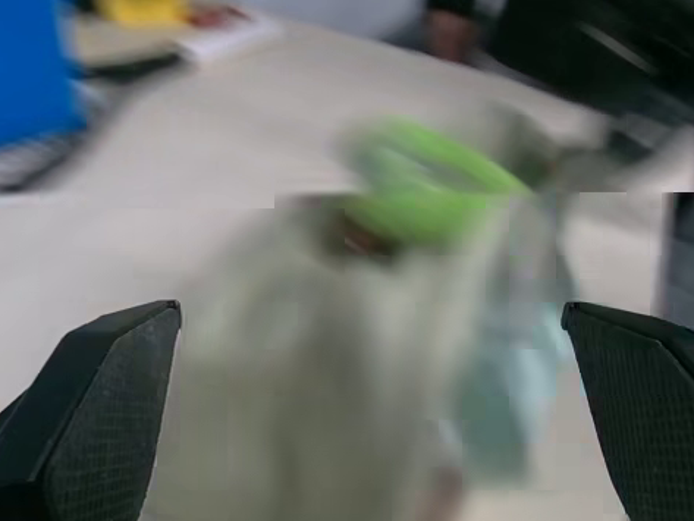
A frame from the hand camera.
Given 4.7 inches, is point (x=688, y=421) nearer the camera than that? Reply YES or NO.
YES
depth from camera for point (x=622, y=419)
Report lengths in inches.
3.4 inches
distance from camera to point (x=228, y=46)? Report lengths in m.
0.721 metres
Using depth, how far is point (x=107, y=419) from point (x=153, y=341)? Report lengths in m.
0.020 metres
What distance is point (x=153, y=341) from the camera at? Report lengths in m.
0.087 metres
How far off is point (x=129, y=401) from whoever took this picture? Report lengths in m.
0.075 metres
